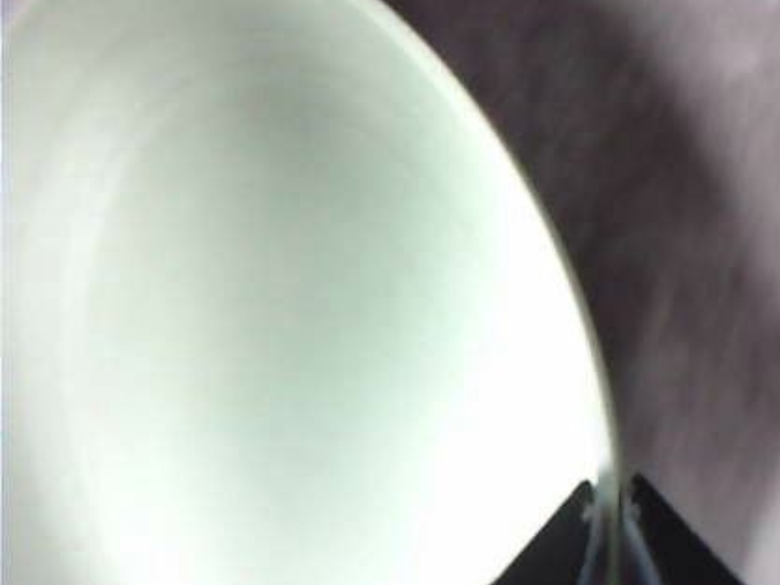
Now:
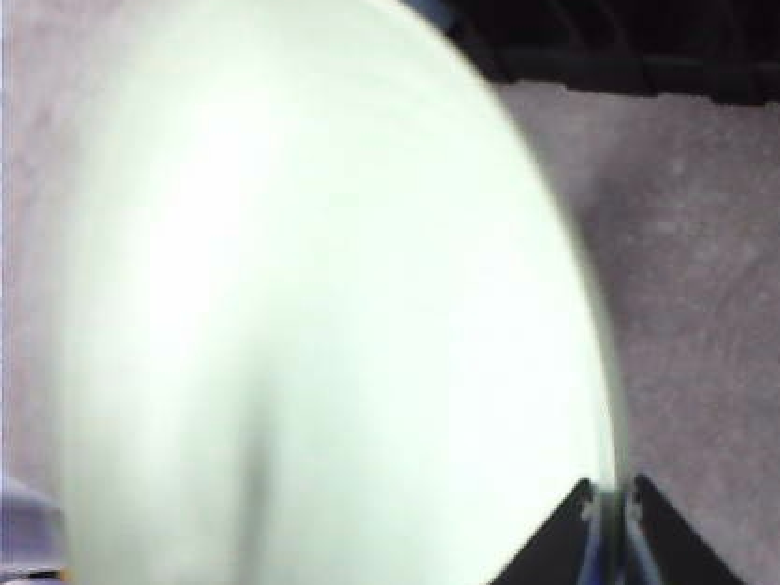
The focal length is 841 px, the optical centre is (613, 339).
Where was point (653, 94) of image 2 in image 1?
out of view
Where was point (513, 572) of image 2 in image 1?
on the gripper
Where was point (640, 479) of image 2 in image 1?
on the gripper
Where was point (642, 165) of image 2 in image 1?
out of view
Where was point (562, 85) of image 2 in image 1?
out of view
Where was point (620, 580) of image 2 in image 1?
on the gripper
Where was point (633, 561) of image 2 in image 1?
on the gripper
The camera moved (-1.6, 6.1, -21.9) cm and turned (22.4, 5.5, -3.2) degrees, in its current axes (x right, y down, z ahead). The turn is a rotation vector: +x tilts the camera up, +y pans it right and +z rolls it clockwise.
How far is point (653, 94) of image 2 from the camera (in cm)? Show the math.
Same point in image 1: out of view, so can't triangulate
Estimated depth ≈ 38.2 cm
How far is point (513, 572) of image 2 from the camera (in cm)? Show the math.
Same point in image 1: it moves with the camera, so can't triangulate
Estimated depth ≈ 9.8 cm
